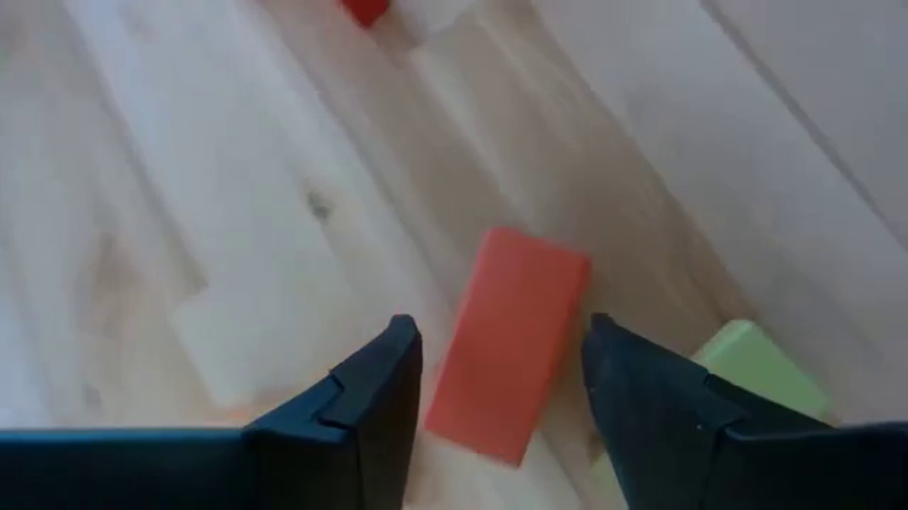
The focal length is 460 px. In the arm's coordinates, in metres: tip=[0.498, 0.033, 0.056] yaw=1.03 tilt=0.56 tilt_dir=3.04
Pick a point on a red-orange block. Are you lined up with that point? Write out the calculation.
Red-orange block: pixel (507, 344)
Spot straight below the gripper: (509, 338)
Offset right in the image ≈ -0.001 m
Offset up in the image ≈ -0.002 m
Image right, in the arm's axes = (cos(yaw), sin(yaw)) = (cos(1.03), sin(1.03)) = (0.515, 0.857)
Image up, in the arm's axes = (-sin(yaw), cos(yaw)) = (-0.857, 0.515)
Move = offset right · image right + offset up · image up = -0.001 · (0.515, 0.857) + (-0.002) · (-0.857, 0.515) = (0.001, -0.002) m
New position = tip + move = (0.498, 0.033) + (0.001, -0.002) = (0.499, 0.031) m
Distance to move = √(0.001² + (-0.002)²) = 0.002 m
Lined up (within 0.02 m)? 0.002 < 0.02, so yes
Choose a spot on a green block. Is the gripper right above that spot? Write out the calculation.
Green block: pixel (751, 376)
Spot straight below the gripper: (509, 338)
Offset right in the image ≈ 0.063 m
Offset up in the image ≈ -0.011 m
Image right, in the arm's axes = (cos(yaw), sin(yaw)) = (cos(1.03), sin(1.03)) = (0.515, 0.857)
Image up, in the arm's axes = (-sin(yaw), cos(yaw)) = (-0.857, 0.515)
Move = offset right · image right + offset up · image up = 0.063 · (0.515, 0.857) + (-0.011) · (-0.857, 0.515) = (0.042, 0.048) m
New position = tip + move = (0.498, 0.033) + (0.042, 0.048) = (0.540, 0.081) m
Distance to move = √(0.042² + 0.048²) = 0.064 m
Lined up (within 0.02 m)? 0.064 ≥ 0.02, so no
